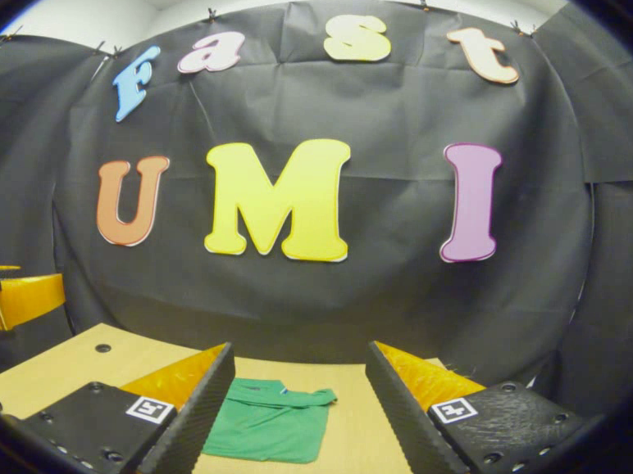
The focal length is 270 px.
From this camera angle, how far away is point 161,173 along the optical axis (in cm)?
60.7

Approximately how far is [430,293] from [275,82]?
73.5cm

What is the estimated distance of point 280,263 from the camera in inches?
23.32

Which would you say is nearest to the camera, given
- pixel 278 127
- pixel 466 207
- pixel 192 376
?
pixel 192 376

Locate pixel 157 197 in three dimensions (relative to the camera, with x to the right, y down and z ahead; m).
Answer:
(-0.428, -0.120, 0.608)

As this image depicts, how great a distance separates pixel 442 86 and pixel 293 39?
1.539ft

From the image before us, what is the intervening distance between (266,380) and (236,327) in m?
0.174

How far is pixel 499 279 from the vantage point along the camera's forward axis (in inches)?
21.48

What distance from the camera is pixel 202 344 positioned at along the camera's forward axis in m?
0.643

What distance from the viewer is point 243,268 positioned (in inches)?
23.62

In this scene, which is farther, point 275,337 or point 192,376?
point 275,337

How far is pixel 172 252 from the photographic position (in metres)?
0.610

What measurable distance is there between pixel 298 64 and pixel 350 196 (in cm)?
46.7

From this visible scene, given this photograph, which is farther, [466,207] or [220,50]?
[220,50]

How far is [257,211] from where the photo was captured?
59.0cm

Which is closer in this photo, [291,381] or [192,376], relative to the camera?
[192,376]

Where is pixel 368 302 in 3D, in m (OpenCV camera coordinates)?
(0.122, 0.172, 0.585)

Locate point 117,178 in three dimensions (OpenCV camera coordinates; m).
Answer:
(-0.601, -0.200, 0.613)

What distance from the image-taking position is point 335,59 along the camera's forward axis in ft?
1.896

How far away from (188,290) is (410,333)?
0.594 metres

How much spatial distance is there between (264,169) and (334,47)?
48.7 centimetres

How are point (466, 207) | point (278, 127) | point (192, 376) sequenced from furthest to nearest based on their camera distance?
point (278, 127)
point (466, 207)
point (192, 376)

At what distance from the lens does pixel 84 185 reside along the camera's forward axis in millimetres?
615
